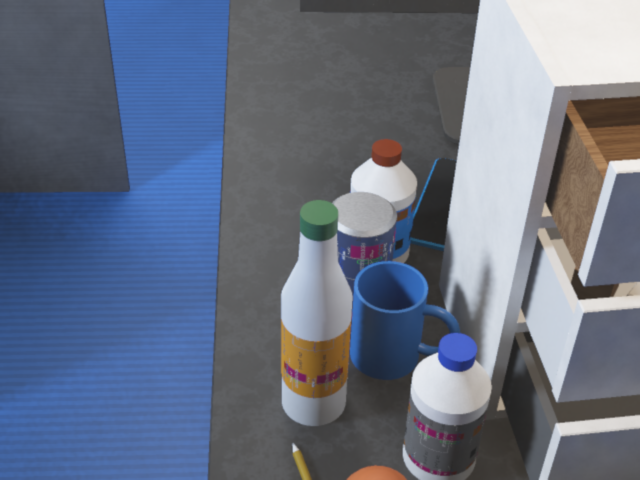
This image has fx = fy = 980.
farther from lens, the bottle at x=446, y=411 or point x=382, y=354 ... point x=382, y=354
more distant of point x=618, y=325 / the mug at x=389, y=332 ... the mug at x=389, y=332
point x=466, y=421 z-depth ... 792 mm
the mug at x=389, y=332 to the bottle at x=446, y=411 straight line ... 127 mm
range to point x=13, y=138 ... 2008 mm
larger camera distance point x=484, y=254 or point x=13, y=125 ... point x=13, y=125
